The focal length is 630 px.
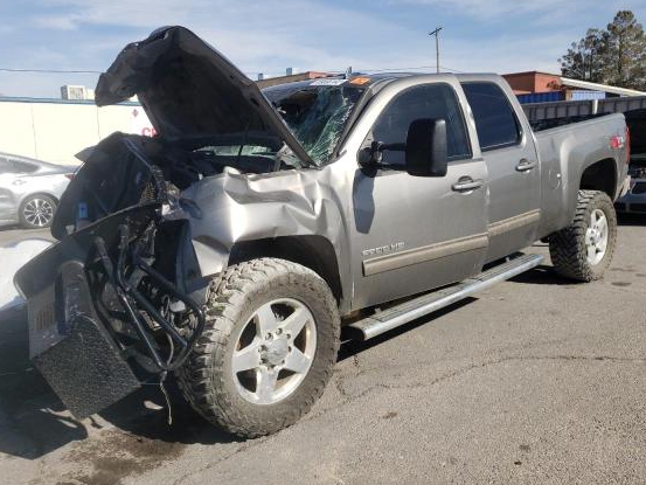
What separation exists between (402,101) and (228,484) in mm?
2500

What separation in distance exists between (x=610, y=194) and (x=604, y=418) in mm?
3535

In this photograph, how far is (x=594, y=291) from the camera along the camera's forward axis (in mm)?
5669

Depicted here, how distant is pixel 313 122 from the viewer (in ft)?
13.2

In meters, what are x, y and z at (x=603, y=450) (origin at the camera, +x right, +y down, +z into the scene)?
(1.35, 1.00, 2.98)

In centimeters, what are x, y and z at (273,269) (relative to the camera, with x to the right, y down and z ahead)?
(-25, 14, 319)

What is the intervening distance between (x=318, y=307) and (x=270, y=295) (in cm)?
34

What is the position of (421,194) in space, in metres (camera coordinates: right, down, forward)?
(0.61, -0.30, 3.88)

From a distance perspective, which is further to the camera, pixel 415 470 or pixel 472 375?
pixel 472 375

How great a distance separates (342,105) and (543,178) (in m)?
1.98

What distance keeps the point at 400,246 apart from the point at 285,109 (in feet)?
4.20

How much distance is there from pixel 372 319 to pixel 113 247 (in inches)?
60.8

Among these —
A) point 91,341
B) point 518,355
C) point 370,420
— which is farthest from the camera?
point 518,355

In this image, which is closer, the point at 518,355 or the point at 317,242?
the point at 317,242

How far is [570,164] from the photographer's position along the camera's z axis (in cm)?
527

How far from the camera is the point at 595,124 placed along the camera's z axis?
18.6ft

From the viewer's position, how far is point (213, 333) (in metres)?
2.94

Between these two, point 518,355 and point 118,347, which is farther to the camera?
point 518,355

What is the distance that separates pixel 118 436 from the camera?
3406 mm

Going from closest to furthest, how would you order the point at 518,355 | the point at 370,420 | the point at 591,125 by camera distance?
the point at 370,420 → the point at 518,355 → the point at 591,125

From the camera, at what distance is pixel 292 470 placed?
2.96m

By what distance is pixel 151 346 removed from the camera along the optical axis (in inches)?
113

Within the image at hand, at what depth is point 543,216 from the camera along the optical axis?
198 inches
